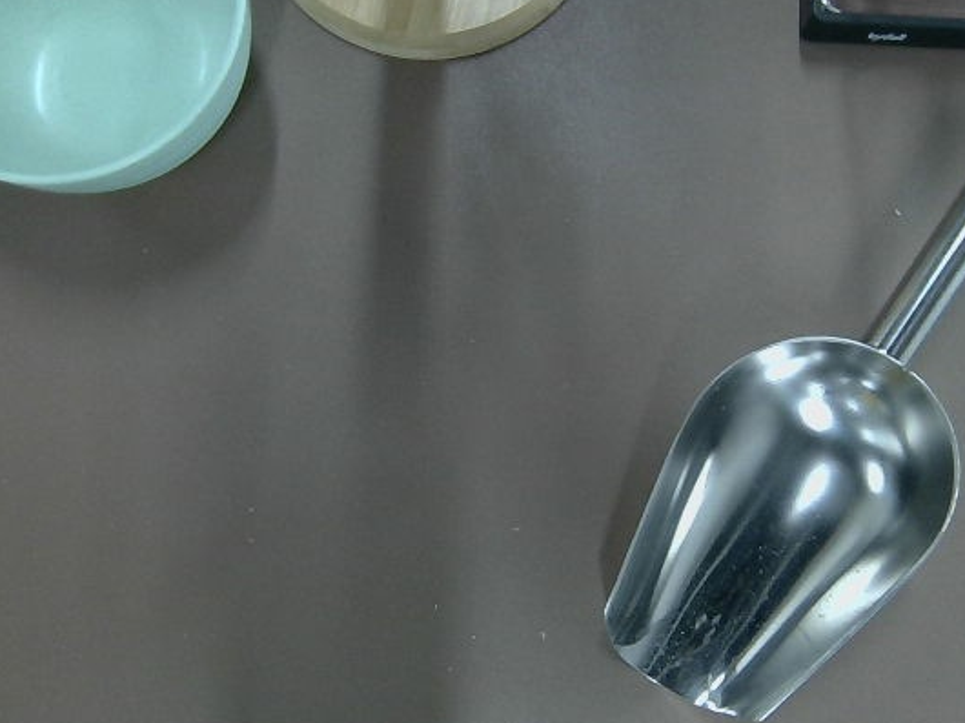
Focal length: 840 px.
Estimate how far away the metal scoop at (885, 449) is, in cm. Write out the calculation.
True span ≈ 8.3 cm
Edges: (778, 342), (950, 514)
Span in the image = √((950 − 778)² + (514 − 342)²) = 243 px
Depth = focal length × true span / span in the image = 840 × 8.3 / 243 = 28.7 cm
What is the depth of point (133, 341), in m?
0.34
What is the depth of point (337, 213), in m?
0.35
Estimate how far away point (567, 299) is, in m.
0.34
